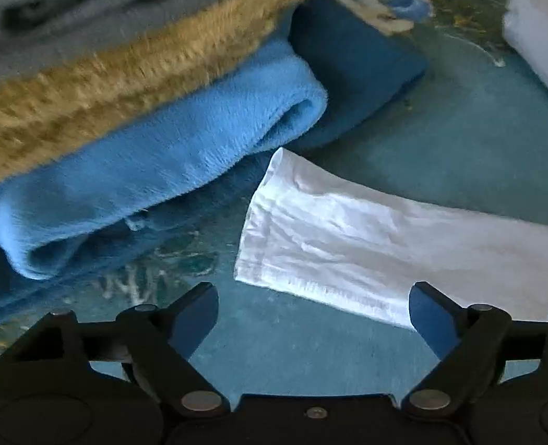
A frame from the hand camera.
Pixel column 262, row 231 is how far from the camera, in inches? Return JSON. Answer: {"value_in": 8.7}
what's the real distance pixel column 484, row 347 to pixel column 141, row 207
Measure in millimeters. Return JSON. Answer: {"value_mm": 162}
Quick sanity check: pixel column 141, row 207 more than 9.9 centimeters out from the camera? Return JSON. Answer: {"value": true}
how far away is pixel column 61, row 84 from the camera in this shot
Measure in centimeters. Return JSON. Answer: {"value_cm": 13.6}
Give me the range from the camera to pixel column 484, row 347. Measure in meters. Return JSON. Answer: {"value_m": 0.073}
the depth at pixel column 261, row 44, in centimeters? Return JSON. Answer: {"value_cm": 22.3}
